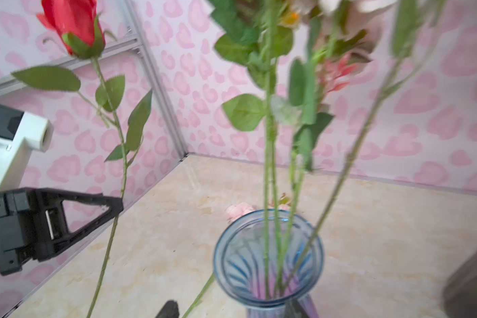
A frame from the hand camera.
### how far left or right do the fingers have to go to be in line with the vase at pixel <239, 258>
right by 0.013 m

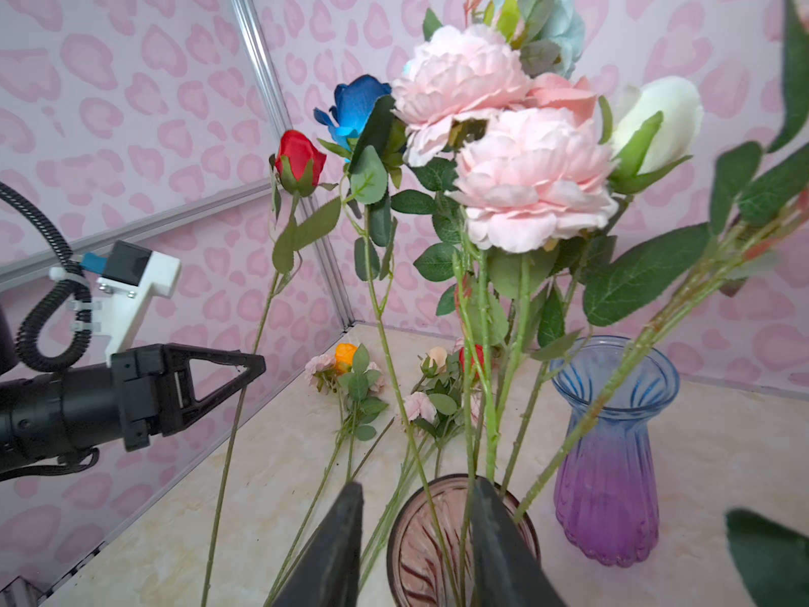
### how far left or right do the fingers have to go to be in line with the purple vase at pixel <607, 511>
right by 0.193 m

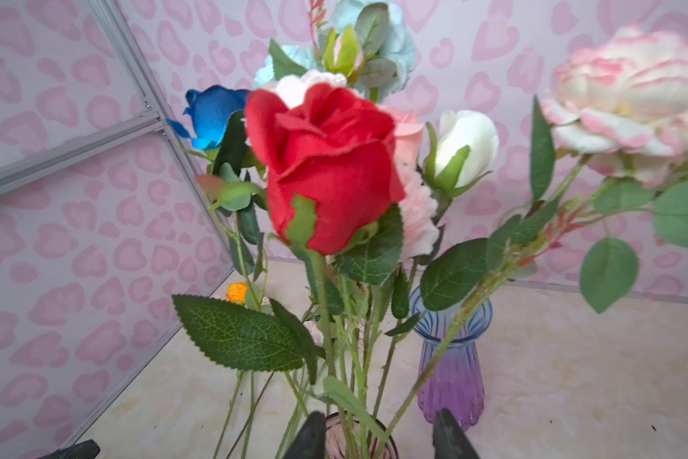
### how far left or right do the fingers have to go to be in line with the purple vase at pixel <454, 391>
right by 0.107 m

